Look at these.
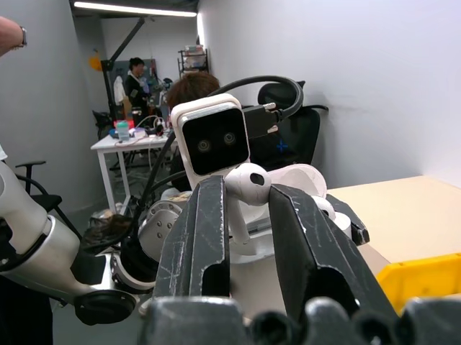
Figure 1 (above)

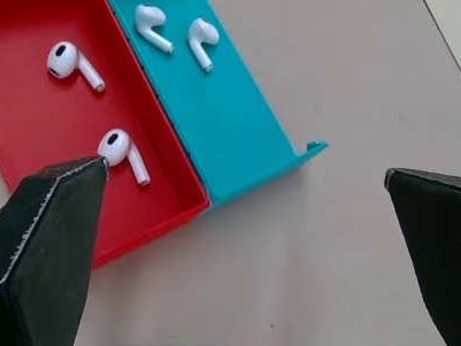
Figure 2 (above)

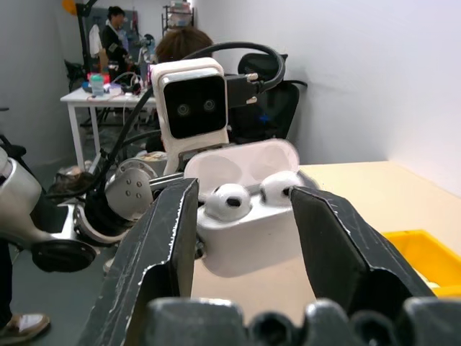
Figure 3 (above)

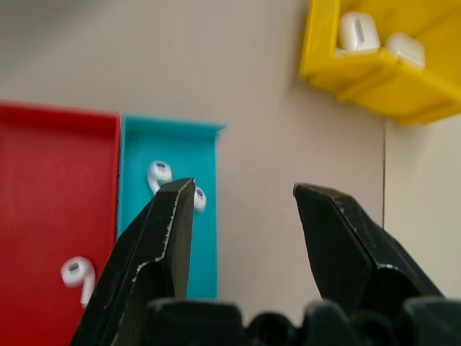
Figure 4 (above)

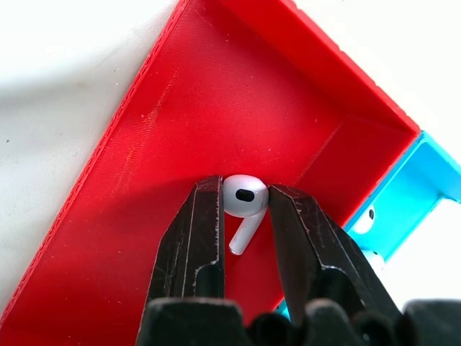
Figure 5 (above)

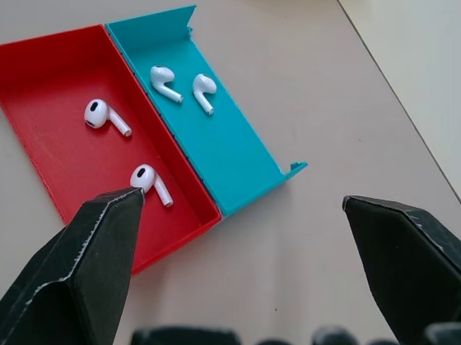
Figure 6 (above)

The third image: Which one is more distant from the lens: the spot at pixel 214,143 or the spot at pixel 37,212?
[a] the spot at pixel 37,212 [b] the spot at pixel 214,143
a
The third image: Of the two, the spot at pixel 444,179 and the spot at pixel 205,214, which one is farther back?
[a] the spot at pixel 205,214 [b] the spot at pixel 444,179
b
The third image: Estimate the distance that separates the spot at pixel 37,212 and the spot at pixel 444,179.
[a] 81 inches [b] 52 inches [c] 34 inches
c
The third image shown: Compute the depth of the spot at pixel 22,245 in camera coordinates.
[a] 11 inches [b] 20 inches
a
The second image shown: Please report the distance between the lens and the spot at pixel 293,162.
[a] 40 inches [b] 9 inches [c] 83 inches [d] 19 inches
b
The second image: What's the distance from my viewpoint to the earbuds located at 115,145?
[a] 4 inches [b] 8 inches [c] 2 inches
b
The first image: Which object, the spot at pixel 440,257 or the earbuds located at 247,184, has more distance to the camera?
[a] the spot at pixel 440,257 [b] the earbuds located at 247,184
a
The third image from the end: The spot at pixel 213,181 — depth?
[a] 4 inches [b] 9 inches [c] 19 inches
b
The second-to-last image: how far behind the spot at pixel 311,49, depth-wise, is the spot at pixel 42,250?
1 inch
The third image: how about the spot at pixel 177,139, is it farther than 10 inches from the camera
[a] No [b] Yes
a
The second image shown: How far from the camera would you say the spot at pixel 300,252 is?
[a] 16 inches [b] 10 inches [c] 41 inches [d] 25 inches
b
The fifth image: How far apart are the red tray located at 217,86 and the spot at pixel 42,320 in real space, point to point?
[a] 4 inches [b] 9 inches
a
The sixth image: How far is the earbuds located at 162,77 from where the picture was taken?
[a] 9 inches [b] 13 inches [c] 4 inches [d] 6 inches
a
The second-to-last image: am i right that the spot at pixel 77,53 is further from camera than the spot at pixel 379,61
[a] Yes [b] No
b
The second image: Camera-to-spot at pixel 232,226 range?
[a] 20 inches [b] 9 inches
b
